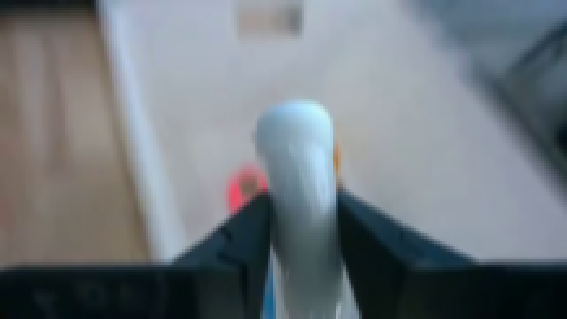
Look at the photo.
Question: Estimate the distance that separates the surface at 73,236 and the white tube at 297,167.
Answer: 357 millimetres or so.

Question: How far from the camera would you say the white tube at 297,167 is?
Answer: Estimated at 95 millimetres.

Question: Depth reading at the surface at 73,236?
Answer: Looks like 334 millimetres.

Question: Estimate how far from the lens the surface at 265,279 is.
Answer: Estimated at 87 millimetres.

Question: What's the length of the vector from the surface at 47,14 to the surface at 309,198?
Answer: Around 601 millimetres.

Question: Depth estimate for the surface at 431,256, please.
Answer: Roughly 60 millimetres from the viewpoint.

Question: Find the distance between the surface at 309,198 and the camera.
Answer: It's about 92 millimetres away.

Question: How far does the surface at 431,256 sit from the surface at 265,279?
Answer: It's about 48 millimetres.

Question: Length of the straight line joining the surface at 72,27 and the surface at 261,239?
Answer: I get 573 millimetres.

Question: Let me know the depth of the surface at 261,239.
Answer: The depth is 78 millimetres.

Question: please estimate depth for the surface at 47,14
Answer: 468 millimetres, roughly.

